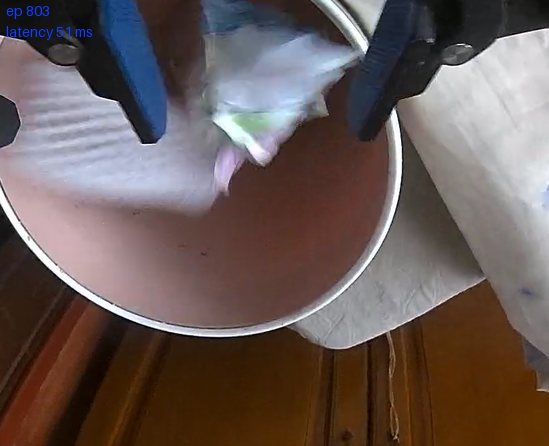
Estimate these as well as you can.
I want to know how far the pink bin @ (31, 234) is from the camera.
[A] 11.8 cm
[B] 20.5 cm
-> B
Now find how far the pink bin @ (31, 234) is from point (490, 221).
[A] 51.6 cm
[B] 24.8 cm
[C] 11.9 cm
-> B
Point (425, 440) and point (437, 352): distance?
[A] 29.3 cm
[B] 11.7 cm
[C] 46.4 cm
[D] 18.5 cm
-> D
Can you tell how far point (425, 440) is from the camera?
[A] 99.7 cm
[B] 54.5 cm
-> B
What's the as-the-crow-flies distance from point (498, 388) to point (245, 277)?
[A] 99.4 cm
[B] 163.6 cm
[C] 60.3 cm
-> C
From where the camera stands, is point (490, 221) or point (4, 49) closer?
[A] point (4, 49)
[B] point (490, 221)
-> A
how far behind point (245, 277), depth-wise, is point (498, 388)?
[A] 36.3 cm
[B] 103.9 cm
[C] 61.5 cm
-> A
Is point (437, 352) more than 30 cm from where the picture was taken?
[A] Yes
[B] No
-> A
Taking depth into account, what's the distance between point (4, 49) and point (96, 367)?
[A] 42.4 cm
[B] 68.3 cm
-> B
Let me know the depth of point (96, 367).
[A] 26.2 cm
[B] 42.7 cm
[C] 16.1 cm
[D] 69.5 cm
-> D
